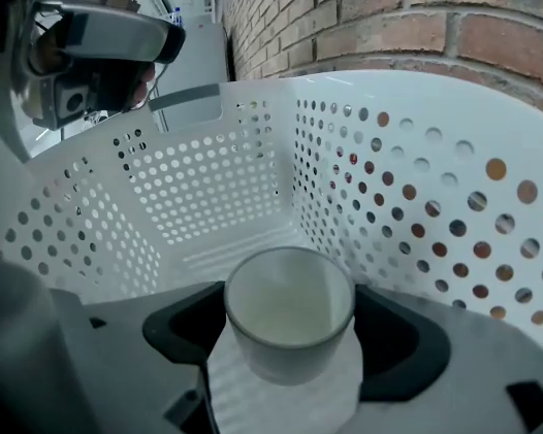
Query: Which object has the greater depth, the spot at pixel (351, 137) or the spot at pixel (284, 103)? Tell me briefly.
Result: I think the spot at pixel (284, 103).
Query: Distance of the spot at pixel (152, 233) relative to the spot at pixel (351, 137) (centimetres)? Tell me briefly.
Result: Straight line: 26.8cm.
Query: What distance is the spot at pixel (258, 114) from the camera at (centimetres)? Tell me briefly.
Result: Close to 16.8cm.
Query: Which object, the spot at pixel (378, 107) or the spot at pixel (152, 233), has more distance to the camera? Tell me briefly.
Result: The spot at pixel (152, 233) is the farther one.
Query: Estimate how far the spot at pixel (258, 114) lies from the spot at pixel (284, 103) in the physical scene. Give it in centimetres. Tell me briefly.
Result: Approximately 3.4cm.
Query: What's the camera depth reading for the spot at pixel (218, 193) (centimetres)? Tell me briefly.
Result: The camera is 21.2cm from the spot at pixel (218, 193).
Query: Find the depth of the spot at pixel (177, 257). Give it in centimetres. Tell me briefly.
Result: It's roughly 23.5cm from the lens.
